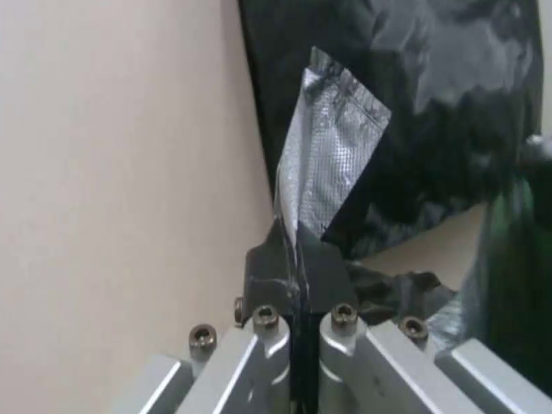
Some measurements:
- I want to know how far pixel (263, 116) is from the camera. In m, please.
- ~0.264 m
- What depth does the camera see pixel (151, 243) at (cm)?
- ~29.5 cm
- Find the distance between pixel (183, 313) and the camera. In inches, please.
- ~12.2 in
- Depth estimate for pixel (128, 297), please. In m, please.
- ~0.297 m
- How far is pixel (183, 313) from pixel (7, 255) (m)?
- ~0.155 m
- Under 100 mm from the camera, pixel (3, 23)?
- Nope
